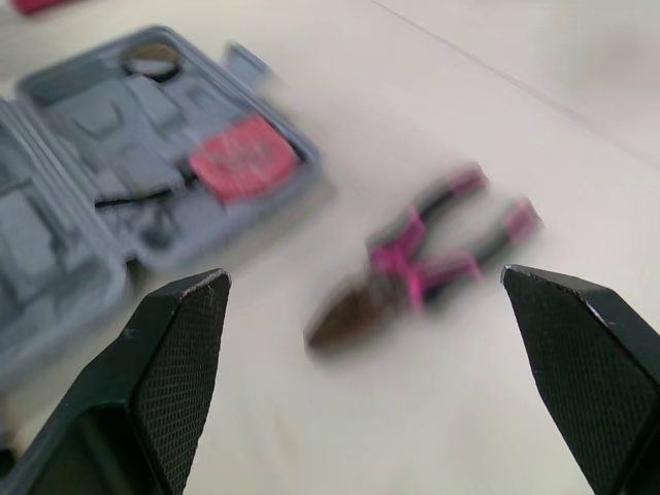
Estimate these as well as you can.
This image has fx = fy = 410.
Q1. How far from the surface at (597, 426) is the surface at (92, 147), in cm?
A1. 29.7 cm

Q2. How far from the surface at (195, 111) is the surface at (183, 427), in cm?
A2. 25.6 cm

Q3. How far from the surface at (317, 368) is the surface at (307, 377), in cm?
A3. 0.6 cm

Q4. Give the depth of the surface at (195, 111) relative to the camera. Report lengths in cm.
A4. 28.0 cm

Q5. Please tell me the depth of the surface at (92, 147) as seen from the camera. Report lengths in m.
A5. 0.263 m

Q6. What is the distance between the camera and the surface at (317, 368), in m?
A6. 0.199 m

